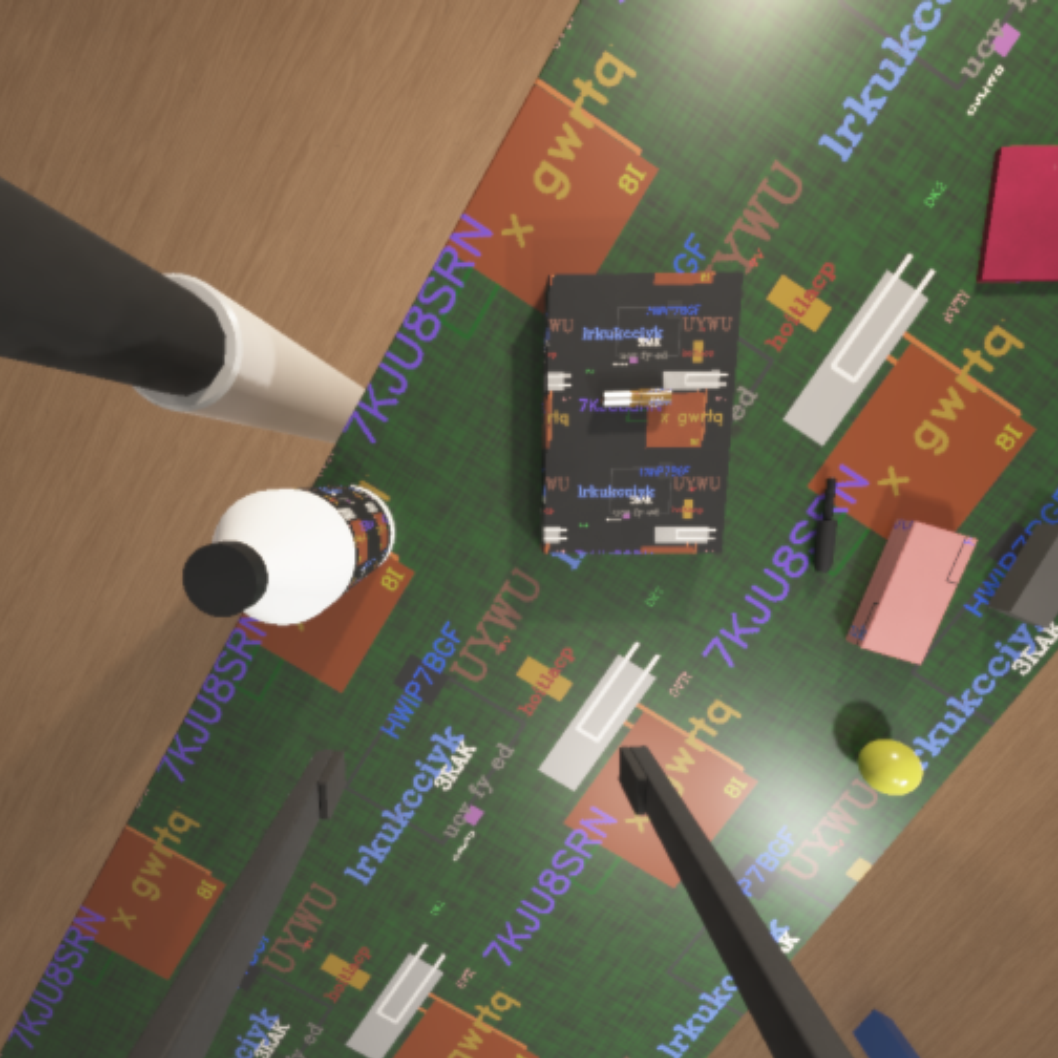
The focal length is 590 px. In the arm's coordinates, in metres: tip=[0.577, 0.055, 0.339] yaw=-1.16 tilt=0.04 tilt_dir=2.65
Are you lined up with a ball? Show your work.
Ball: pixel (891, 767)
Spot straight below the gripper: (490, 572)
Error right in the picture ≈ 0.289 m
Error up in the picture ≈ -0.140 m
Picture right, in the arm's axes = (cos(yaw), sin(yaw)) = (cos(-1.16), sin(-1.16)) = (0.399, -0.917)
Picture up, in the arm's axes = (-sin(yaw), cos(yaw)) = (0.917, 0.399)
Move = error right * picture right + error up * picture up = 0.289 * (0.399, -0.917) + (-0.140) * (0.917, 0.399) = (-0.013, -0.321) m
New position = tip + move = (0.577, 0.055) + (-0.013, -0.321) = (0.564, -0.266) m
Length of the move = sqrt((-0.013)^2 + (-0.321)^2) = 0.321 m
Lined up (within 0.02 m)? 0.321 >= 0.02, so no
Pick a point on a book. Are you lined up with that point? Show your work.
Book: pixel (649, 450)
Spot straight below the gripper: (490, 572)
Error right in the picture ≈ 0.110 m
Error up in the picture ≈ 0.086 m
Picture right, in the arm's axes = (cos(yaw), sin(yaw)) = (cos(-1.16), sin(-1.16)) = (0.399, -0.917)
Picture up, in the arm's axes = (-sin(yaw), cos(yaw)) = (0.917, 0.399)
Move = error right * picture right + error up * picture up = 0.110 * (0.399, -0.917) + 0.086 * (0.917, 0.399) = (0.123, -0.067) m
New position = tip + move = (0.577, 0.055) + (0.123, -0.067) = (0.700, -0.012) m
Length of the move = sqrt(0.123^2 + (-0.067)^2) = 0.140 m
Lined up (within 0.02 m)? 0.140 >= 0.02, so no
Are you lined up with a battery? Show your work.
Battery: pixel (637, 397)
Spot straight below the gripper: (490, 572)
Error right in the picture ≈ 0.097 m
Error up in the picture ≈ 0.120 m
Picture right, in the arm's axes = (cos(yaw), sin(yaw)) = (cos(-1.16), sin(-1.16)) = (0.399, -0.917)
Picture up, in the arm's axes = (-sin(yaw), cos(yaw)) = (0.917, 0.399)
Move = error right * picture right + error up * picture up = 0.097 * (0.399, -0.917) + 0.120 * (0.917, 0.399) = (0.149, -0.041) m
New position = tip + move = (0.577, 0.055) + (0.149, -0.041) = (0.726, 0.014) m
Length of the move = sqrt(0.149^2 + (-0.041)^2) = 0.155 m
Lined up (within 0.02 m)? 0.155 >= 0.02, so no
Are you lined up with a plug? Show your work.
Plug: pixel (826, 532)
Spot straight below the gripper: (490, 572)
Error right in the picture ≈ 0.240 m
Error up in the picture ≈ 0.028 m
Picture right, in the arm's axes = (cos(yaw), sin(yaw)) = (cos(-1.16), sin(-1.16)) = (0.399, -0.917)
Picture up, in the arm's axes = (-sin(yaw), cos(yaw)) = (0.917, 0.399)
Move = error right * picture right + error up * picture up = 0.240 * (0.399, -0.917) + 0.028 * (0.917, 0.399) = (0.121, -0.209) m
New position = tip + move = (0.577, 0.055) + (0.121, -0.209) = (0.698, -0.154) m
Length of the move = sqrt(0.121^2 + (-0.209)^2) = 0.241 m
Lined up (within 0.02 m)? 0.241 >= 0.02, so no
